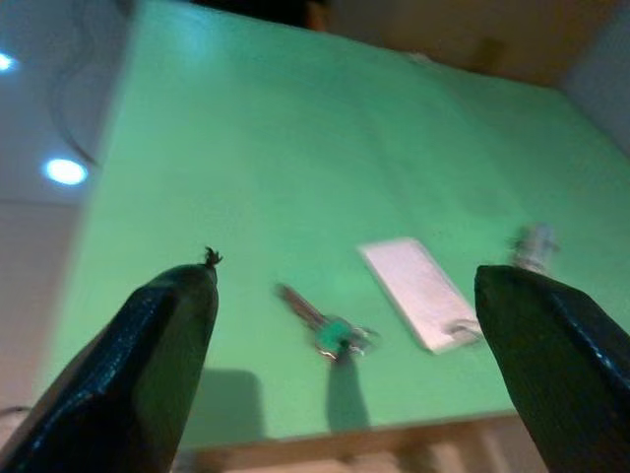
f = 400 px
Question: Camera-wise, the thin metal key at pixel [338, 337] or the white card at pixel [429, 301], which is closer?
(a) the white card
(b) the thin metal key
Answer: b

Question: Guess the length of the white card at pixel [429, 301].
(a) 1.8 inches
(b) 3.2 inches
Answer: b

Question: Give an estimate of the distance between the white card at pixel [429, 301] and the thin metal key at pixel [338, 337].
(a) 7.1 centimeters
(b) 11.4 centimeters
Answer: a

